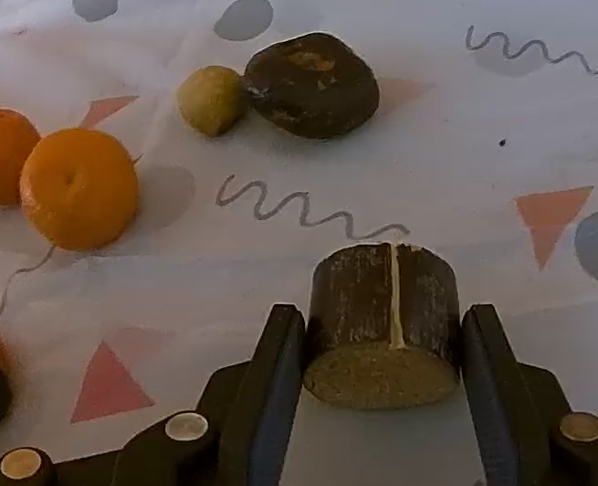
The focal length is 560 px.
> Work out how far the spot at pixel (320, 45) is from the camera's viewpoint. Answer in a sentence.
Its depth is about 7.6 inches.
> Estimate the distance that separates the spot at pixel (346, 66) and the spot at pixel (221, 21). Tell me briefly.
About 4.1 inches.
> please estimate depth for the spot at pixel (221, 21)
Answer in a sentence.
That's 10.3 inches.
